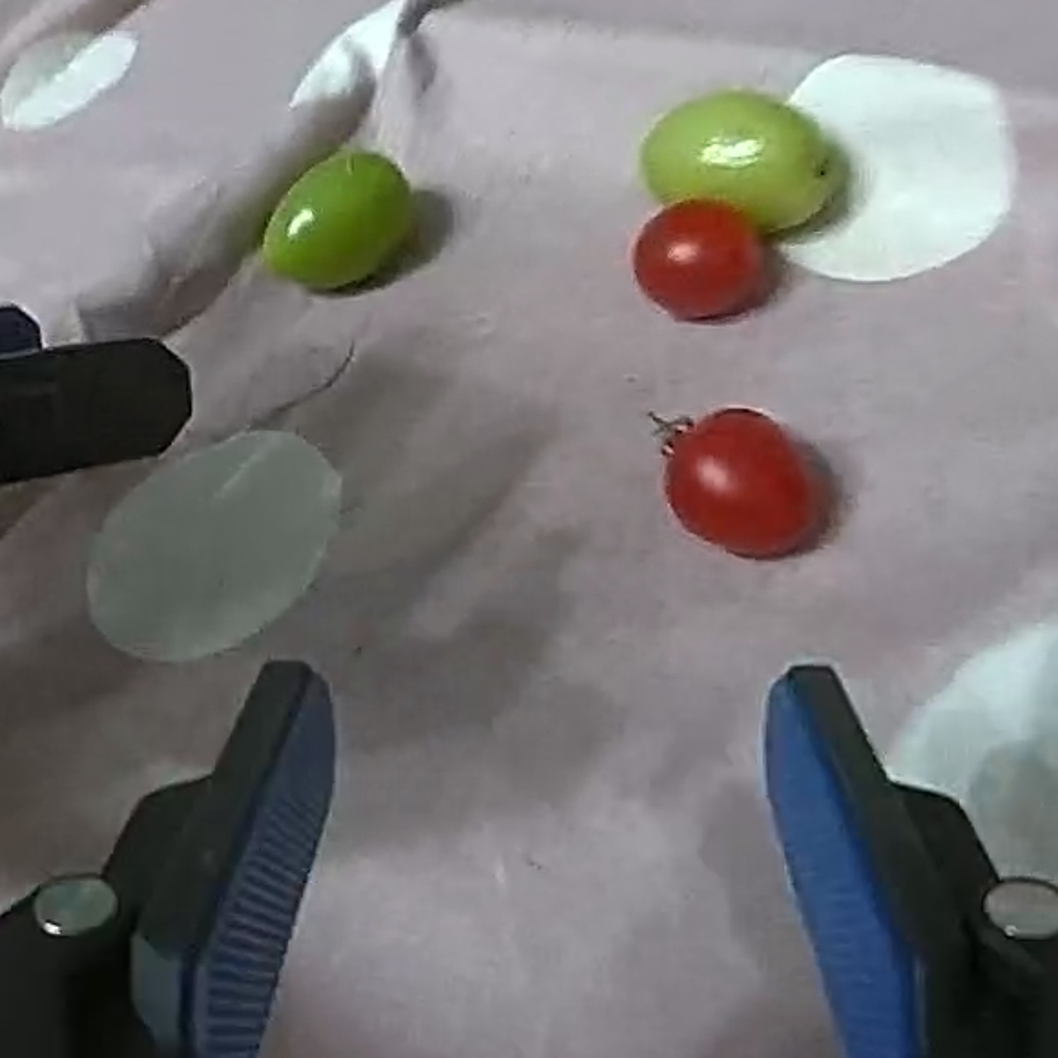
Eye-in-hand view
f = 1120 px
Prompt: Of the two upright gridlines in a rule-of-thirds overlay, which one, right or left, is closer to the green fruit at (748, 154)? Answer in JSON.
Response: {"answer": "right"}

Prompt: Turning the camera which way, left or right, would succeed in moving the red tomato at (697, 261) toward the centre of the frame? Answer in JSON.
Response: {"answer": "right"}

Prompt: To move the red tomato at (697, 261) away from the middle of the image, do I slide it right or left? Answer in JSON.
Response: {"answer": "right"}

